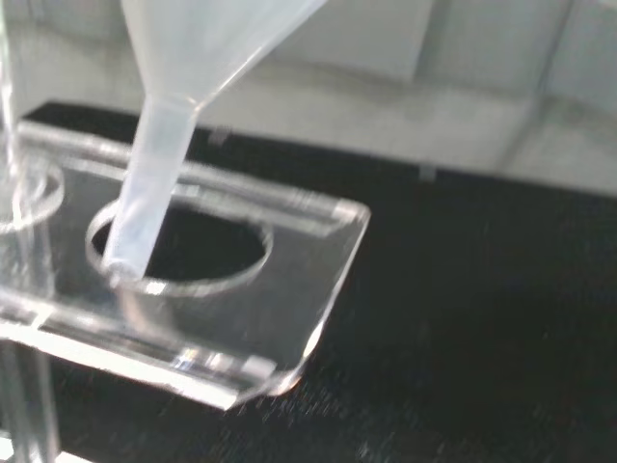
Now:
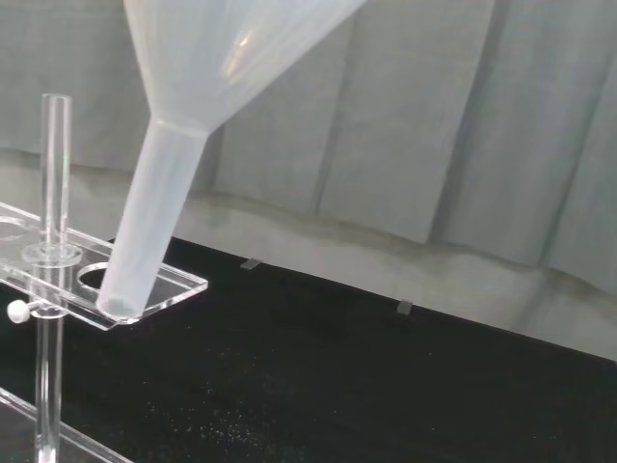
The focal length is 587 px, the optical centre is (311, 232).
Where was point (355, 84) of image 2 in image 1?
out of view
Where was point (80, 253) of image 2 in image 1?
[58, 182]
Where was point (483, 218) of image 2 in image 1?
[471, 42]
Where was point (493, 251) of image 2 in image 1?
[482, 81]
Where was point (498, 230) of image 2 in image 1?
[489, 54]
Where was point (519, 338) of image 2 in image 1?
[566, 184]
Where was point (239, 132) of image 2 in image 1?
out of view
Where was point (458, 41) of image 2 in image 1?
out of view
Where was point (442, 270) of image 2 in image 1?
[422, 112]
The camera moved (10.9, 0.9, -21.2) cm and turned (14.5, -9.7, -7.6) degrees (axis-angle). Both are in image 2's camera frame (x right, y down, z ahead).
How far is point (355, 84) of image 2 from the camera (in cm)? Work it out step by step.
Match in image 1: out of view, so can't triangulate
Estimated depth ~ 112.5 cm
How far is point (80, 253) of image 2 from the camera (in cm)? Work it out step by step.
Match in image 1: (58, 182)
Lens distortion: small
Corrected for the turn = (58, 182) rotated by (-14.5, 9.7, 7.6) degrees = (167, 305)
Parallax in x = 167 - 80 = 87 px
Pixels from centre = 167 - 311 = -144 px
Depth = (focal length * move right - pixels from centre * move ahead) / parallax = (587 * 10.9 - (-144) * (-21.2)) / 87 = (6398.3 - 3052.8) / 87 = 3345.5 / 87 = 38.5 cm
